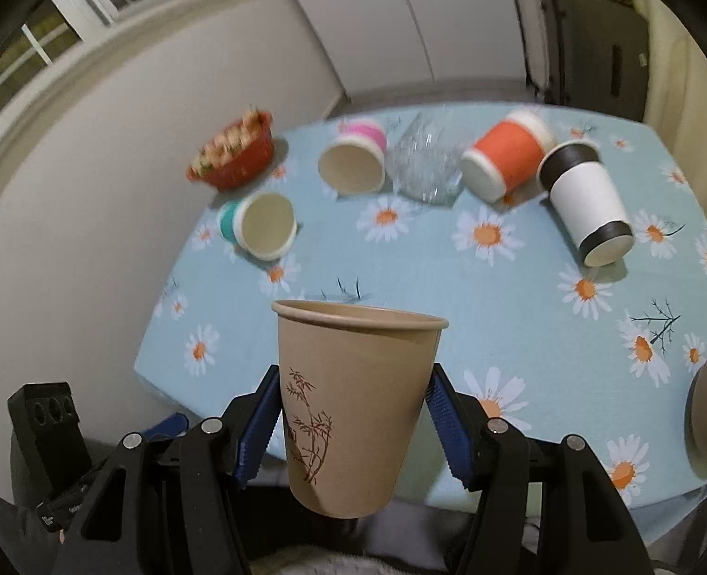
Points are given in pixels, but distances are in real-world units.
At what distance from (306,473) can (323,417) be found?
31 mm

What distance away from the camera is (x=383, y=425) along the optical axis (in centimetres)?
8.9

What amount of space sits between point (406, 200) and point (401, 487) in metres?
0.27

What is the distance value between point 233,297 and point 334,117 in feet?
4.60

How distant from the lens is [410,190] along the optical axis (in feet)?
0.96

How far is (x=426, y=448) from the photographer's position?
0.574 ft

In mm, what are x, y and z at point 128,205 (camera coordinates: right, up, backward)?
(-552, 209, -523)

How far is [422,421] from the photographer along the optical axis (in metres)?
0.19

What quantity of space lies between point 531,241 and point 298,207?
27.8cm

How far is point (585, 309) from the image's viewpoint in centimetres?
17.4

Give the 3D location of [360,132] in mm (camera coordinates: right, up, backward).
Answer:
(8, 176, -290)

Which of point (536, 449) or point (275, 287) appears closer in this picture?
point (536, 449)

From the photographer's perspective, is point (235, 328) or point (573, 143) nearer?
point (573, 143)

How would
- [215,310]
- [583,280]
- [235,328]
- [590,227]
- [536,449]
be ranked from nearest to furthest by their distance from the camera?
1. [536,449]
2. [590,227]
3. [583,280]
4. [235,328]
5. [215,310]

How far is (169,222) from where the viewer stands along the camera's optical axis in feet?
2.12

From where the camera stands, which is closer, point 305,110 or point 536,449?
point 536,449

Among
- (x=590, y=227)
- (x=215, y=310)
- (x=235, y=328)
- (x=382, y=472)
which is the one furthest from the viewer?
(x=215, y=310)

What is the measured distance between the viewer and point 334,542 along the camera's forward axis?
0.40 meters

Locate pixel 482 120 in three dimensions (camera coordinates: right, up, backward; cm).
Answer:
(18.2, 23.9, -32.7)

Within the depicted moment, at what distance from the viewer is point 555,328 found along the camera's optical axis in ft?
0.59

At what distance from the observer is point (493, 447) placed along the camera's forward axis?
0.211 ft

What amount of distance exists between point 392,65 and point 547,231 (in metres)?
1.49

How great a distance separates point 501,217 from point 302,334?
23.8cm
